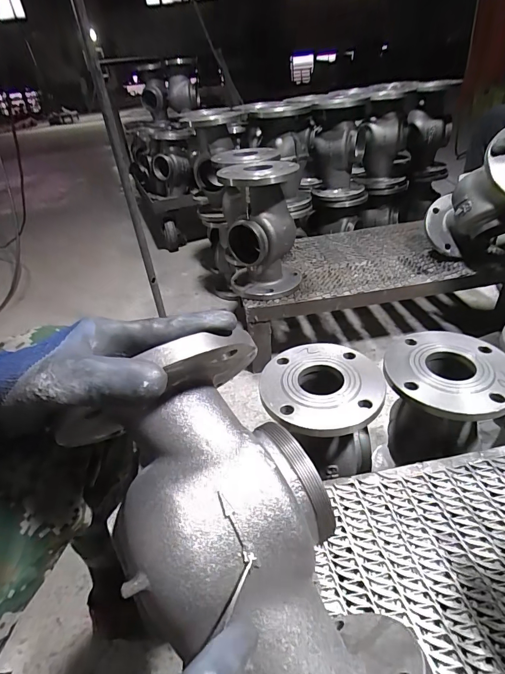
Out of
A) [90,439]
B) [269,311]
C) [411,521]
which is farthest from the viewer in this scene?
[269,311]

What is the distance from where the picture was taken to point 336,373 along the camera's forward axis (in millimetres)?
559

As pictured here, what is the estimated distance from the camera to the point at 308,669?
23.8 cm

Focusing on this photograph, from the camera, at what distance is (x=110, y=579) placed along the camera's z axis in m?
0.487

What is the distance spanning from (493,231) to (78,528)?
93.6 centimetres

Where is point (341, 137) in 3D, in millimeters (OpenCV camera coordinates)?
(257, -573, 1077)

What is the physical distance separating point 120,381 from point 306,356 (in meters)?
0.404

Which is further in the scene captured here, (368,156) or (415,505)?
(368,156)

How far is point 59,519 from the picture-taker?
12.58 inches

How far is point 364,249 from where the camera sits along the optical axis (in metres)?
1.066

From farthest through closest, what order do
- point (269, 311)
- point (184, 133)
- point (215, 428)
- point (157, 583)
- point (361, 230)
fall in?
point (184, 133), point (361, 230), point (269, 311), point (215, 428), point (157, 583)

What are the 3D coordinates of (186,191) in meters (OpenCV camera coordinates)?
(-0.287, -0.628, 1.623)

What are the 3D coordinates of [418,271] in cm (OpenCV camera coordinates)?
(40.8, -16.2, 92.1)

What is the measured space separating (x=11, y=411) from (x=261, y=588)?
0.637 feet

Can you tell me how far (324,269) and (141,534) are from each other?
2.809 feet

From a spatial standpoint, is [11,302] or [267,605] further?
[11,302]

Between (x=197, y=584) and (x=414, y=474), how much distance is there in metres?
0.359

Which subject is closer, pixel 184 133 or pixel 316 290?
pixel 316 290

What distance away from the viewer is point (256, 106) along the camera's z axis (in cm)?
108.6

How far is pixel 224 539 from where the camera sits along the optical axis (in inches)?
9.28

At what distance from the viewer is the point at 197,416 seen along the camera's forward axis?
285 millimetres

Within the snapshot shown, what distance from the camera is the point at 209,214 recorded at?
112.1 cm

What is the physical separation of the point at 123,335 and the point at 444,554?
41.2cm
